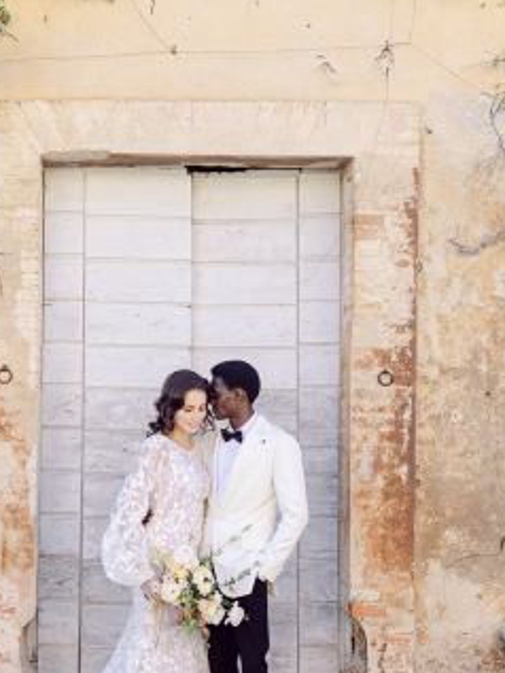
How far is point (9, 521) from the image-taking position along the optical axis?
220 inches

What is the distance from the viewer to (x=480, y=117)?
5.88 meters

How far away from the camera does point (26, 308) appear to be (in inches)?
221

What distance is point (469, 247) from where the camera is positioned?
585 centimetres

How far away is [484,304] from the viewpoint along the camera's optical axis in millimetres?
5863

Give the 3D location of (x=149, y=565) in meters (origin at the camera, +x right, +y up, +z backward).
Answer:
(-0.43, -0.96, -5.00)

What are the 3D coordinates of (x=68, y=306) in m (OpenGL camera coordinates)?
(-0.90, 0.15, -5.89)

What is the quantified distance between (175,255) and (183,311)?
0.27 metres

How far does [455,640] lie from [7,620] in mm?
2144

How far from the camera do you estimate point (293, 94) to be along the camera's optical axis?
19.0ft

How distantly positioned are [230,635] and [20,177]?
232 cm

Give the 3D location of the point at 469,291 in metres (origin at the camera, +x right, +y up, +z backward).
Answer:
(1.04, 0.21, -5.86)

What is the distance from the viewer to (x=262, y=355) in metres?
5.98

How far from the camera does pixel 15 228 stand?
5641 millimetres

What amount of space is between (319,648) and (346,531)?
0.65m

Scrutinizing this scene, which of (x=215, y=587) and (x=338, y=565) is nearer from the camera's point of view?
(x=215, y=587)

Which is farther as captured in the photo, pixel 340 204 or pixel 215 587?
pixel 340 204

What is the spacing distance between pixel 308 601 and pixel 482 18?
2.94m

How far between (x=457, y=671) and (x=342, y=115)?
2711mm

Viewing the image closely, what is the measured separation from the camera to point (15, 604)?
557cm
